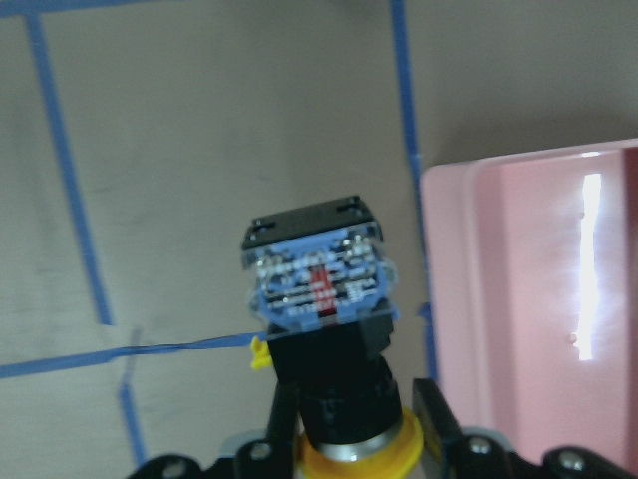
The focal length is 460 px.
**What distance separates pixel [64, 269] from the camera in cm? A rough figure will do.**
32 cm

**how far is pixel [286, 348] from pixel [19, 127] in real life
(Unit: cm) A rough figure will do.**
28 cm

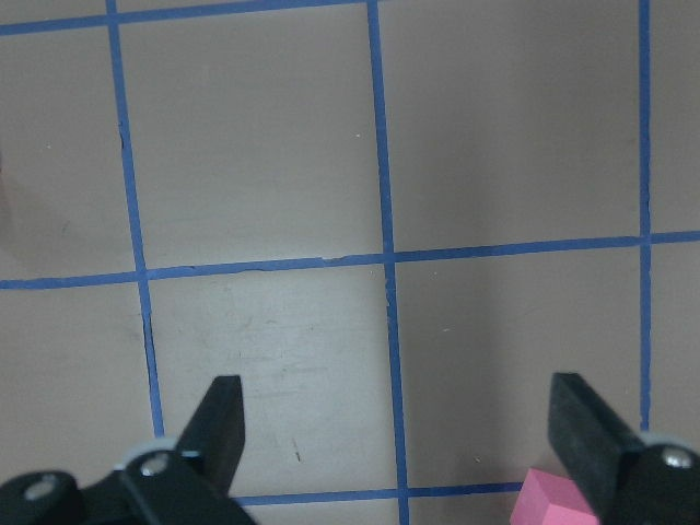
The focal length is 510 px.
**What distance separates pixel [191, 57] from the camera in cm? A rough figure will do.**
47 cm

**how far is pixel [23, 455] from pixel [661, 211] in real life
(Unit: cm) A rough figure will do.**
67 cm

